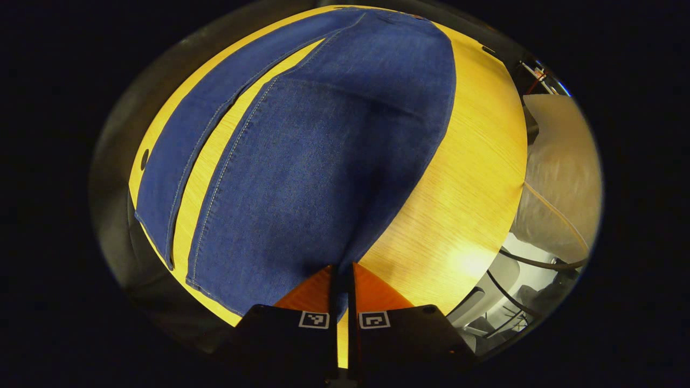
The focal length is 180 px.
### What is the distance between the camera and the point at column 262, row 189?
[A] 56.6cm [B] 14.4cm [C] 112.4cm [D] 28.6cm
B

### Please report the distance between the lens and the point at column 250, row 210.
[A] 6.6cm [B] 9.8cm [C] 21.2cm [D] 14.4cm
D

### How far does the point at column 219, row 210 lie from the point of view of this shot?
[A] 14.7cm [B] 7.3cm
A

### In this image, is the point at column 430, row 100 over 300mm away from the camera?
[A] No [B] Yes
A

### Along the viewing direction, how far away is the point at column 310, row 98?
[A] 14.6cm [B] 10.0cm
A

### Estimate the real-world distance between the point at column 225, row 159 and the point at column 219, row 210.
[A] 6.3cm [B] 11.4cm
A

